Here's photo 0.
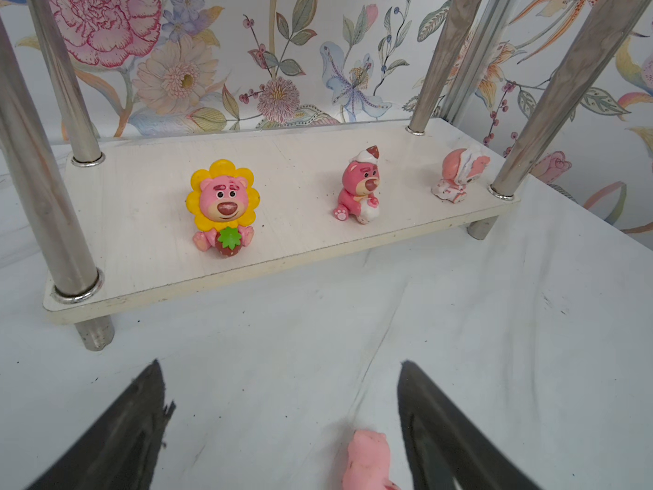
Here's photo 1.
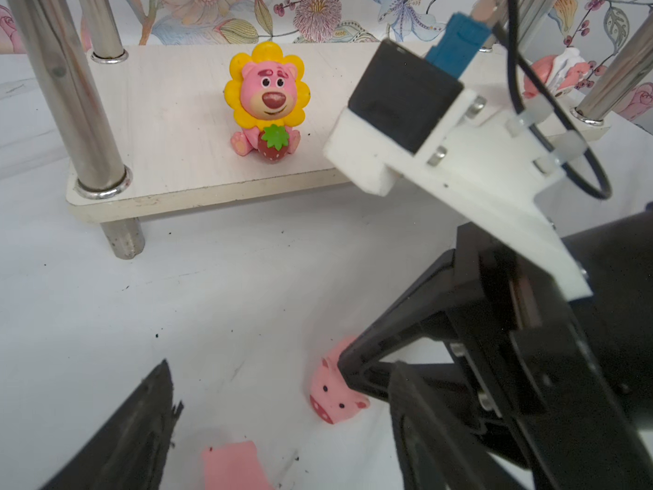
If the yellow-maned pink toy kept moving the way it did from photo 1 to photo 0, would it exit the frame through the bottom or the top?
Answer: The bottom.
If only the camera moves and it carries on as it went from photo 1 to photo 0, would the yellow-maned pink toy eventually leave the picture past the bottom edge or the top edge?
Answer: The bottom edge.
